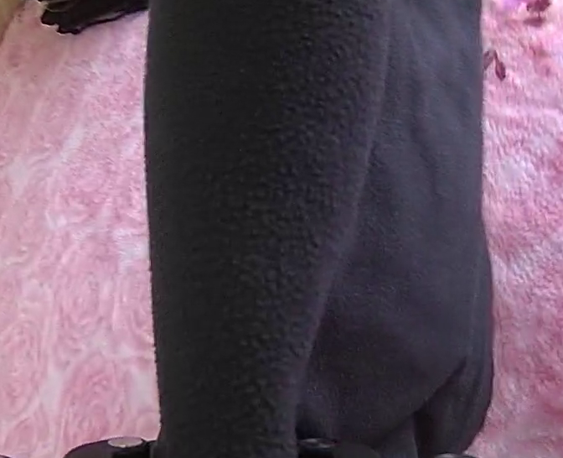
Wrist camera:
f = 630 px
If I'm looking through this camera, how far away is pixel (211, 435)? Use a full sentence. Along the camera's viewing axis, pixel (211, 435) is 0.087 meters out.
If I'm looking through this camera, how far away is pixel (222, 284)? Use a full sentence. Along the camera's viewing axis, pixel (222, 284) is 0.090 meters out.
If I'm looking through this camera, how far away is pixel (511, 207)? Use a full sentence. Along the camera's viewing axis, pixel (511, 207) is 0.363 meters out.
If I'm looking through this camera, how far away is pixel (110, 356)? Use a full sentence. Along the camera's viewing axis, pixel (110, 356) is 0.578 meters out.
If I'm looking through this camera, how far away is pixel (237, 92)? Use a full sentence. Along the camera's viewing axis, pixel (237, 92) is 0.090 meters out.
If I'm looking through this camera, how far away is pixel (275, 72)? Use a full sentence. Along the camera's viewing axis, pixel (275, 72) is 0.089 meters out.
